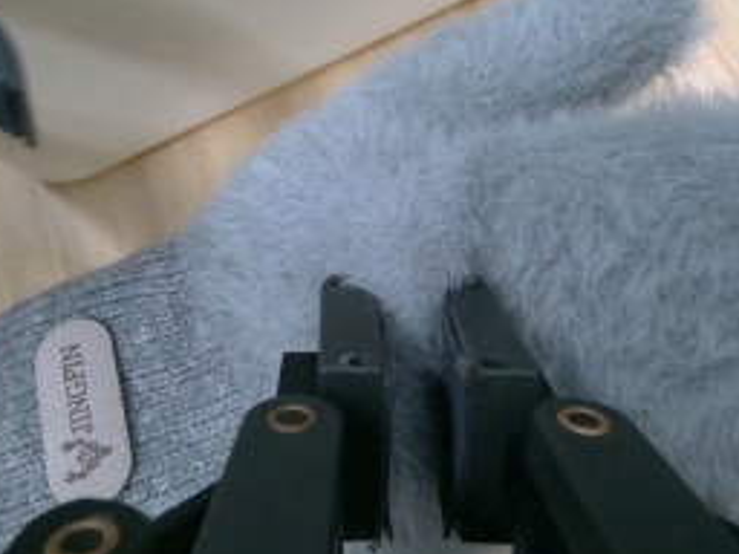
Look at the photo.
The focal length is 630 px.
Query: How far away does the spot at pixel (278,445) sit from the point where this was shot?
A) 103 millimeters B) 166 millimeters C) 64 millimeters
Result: C
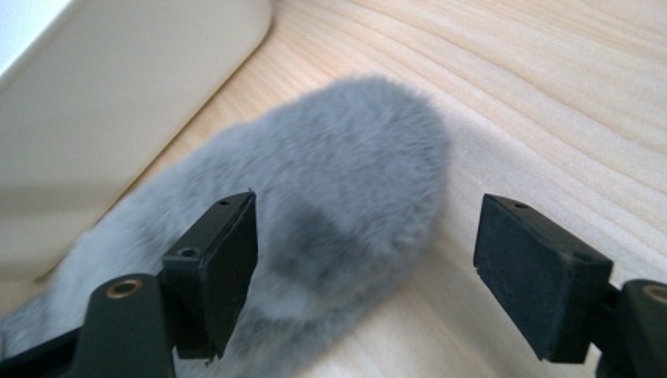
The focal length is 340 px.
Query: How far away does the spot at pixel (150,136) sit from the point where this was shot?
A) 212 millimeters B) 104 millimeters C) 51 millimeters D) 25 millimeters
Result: A
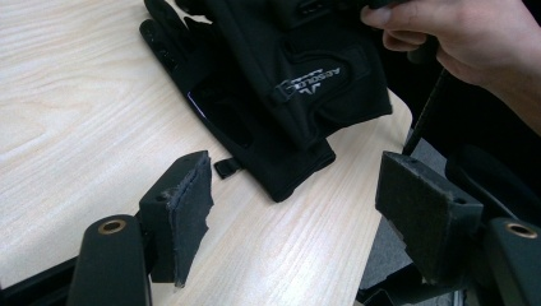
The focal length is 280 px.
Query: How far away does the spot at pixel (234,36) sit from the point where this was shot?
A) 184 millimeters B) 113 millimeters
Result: A
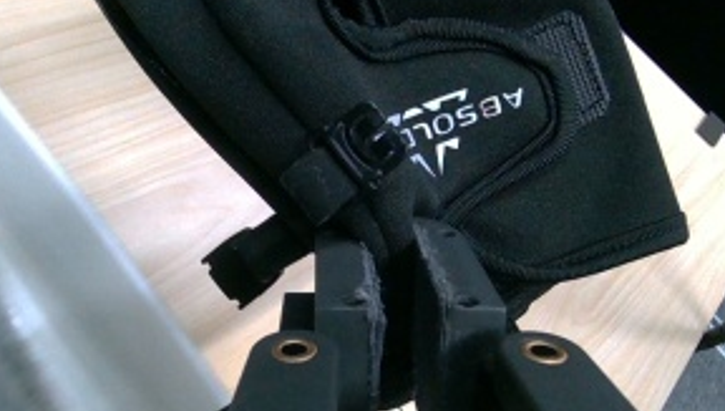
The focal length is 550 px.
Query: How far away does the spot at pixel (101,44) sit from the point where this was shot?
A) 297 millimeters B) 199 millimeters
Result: A
